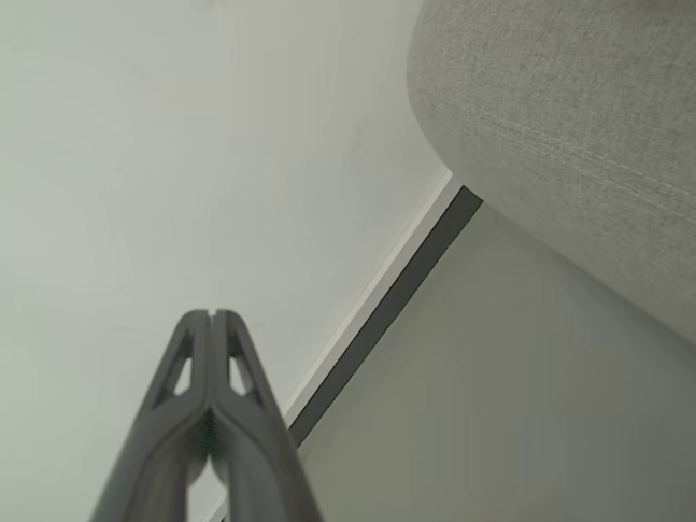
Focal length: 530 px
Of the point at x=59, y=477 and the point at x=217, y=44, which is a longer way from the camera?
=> point at x=59, y=477
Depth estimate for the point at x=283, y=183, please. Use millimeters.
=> 670
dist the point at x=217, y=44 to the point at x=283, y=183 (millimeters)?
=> 182
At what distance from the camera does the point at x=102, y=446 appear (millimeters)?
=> 767
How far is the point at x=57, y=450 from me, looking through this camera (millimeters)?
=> 744
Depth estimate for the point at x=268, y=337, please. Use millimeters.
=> 770
